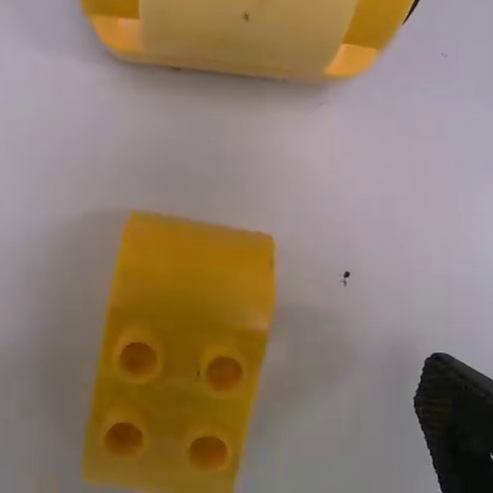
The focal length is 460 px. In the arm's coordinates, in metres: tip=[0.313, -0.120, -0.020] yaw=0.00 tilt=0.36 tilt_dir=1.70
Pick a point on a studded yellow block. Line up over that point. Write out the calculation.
Studded yellow block: at (186, 365)
Going straight down, the gripper lands at: (204, 382)
Offset right in the image ~ -0.003 m
Offset up in the image ~ 0.008 m
Image right, in the arm's axes = (cos(yaw), sin(yaw)) = (cos(0.00), sin(0.00)) = (1.000, 0.000)
Image up, in the arm's axes = (-sin(yaw), cos(yaw)) = (0.000, 1.000)
Move = offset right * image right + offset up * image up = -0.003 * (1.000, 0.000) + 0.008 * (0.000, 1.000) = (-0.003, 0.008) m
Target = tip + move = (0.313, -0.120) + (-0.003, 0.008) = (0.310, -0.112) m
Length of the move = sqrt((-0.003)**2 + 0.008**2) = 0.009 m
Lined up before the move (within 0.02 m)? 0.009 < 0.02, so yes
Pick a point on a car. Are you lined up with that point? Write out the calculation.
Car: at (251, 1)
Going straight down, the gripper lands at: (204, 382)
Offset right in the image ~ 0.008 m
Offset up in the image ~ 0.068 m
Image right, in the arm's axes = (cos(yaw), sin(yaw)) = (cos(0.00), sin(0.00)) = (1.000, 0.000)
Image up, in the arm's axes = (-sin(yaw), cos(yaw)) = (0.000, 1.000)
Move = offset right * image right + offset up * image up = 0.008 * (1.000, 0.000) + 0.068 * (0.000, 1.000) = (0.008, 0.068) m
Target = tip + move = (0.313, -0.120) + (0.008, 0.068) = (0.321, -0.052) m
Length of the move = sqrt(0.008**2 + 0.068**2) = 0.068 m
Lined up (within 0.02 m)? 0.068 >= 0.02, so no
